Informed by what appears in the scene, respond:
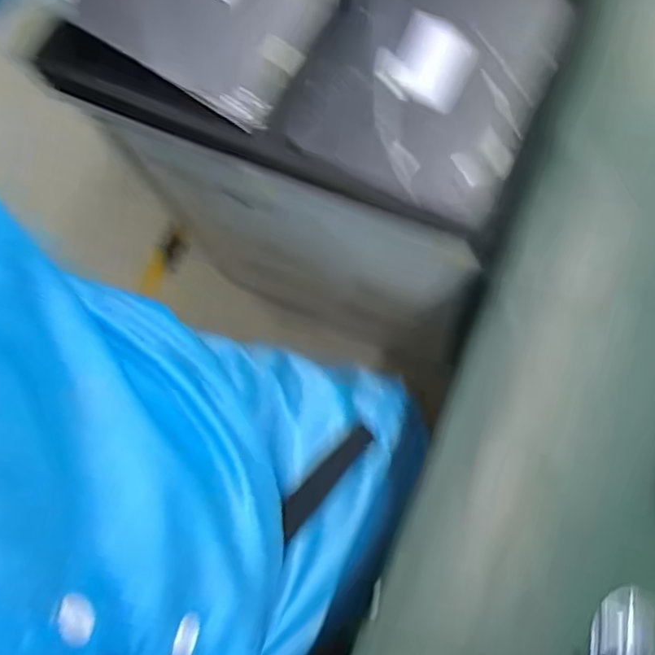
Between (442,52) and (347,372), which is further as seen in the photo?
(347,372)

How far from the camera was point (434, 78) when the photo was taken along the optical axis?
52.7 cm

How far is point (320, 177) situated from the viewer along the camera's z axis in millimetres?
530

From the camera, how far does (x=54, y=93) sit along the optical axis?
60.2cm

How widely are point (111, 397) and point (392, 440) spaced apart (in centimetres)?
25.4

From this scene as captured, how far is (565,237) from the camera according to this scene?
0.38 metres

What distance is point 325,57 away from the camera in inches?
21.52

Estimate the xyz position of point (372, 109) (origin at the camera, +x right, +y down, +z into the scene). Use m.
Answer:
(0.044, -0.192, 0.535)

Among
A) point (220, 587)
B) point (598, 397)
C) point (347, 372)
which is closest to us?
point (598, 397)

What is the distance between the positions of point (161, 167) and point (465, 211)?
35.7 cm

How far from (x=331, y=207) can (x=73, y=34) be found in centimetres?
23.7

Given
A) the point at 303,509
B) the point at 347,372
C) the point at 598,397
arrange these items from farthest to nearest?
the point at 347,372 > the point at 303,509 > the point at 598,397

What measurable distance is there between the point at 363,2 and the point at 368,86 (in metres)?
0.08

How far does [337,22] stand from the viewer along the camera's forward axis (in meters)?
0.56

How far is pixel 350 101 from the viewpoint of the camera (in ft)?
1.77

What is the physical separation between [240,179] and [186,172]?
3.90 inches

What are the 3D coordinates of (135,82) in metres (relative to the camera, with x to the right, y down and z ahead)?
(-0.150, -0.201, 0.538)

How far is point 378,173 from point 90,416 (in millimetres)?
308

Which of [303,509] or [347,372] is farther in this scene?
[347,372]

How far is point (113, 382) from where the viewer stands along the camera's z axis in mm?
373

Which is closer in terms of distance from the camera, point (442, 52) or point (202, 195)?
point (442, 52)

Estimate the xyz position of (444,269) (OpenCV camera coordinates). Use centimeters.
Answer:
(11.0, -5.3, 53.7)

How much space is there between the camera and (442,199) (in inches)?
20.11
